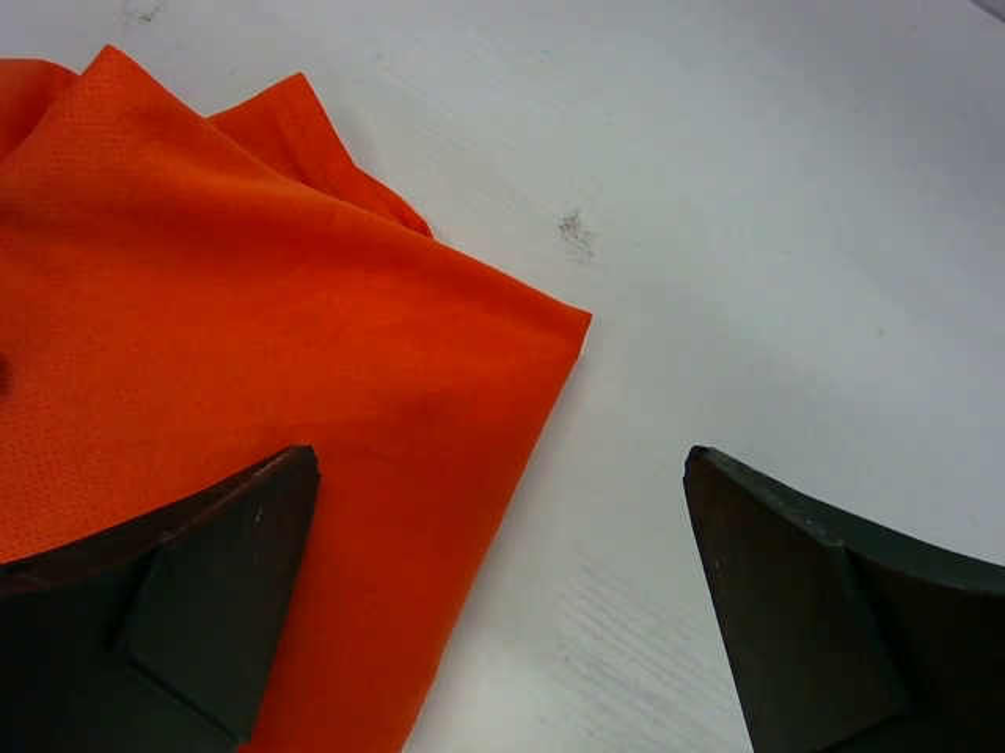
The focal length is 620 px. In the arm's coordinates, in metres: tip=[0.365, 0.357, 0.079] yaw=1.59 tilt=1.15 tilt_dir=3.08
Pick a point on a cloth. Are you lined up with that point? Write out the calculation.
Cloth: pixel (222, 297)
Where the gripper would land if lowered straight down: (478, 477)
Error right in the picture ≈ -0.070 m
Error up in the picture ≈ 0.042 m
Picture right, in the arm's axes = (cos(yaw), sin(yaw)) = (cos(1.59), sin(1.59)) = (-0.019, 1.000)
Picture up, in the arm's axes = (-sin(yaw), cos(yaw)) = (-1.000, -0.019)
Move = error right × picture right + error up × picture up = -0.070 × (-0.019, 1.000) + 0.042 × (-1.000, -0.019) = (-0.041, -0.071) m
Target = tip + move = (0.365, 0.357) + (-0.041, -0.071) = (0.324, 0.286) m
Length of the move = √((-0.041)² + (-0.071)²) = 0.082 m
Lined up (within 0.02 m)? 0.082 ≥ 0.02, so no
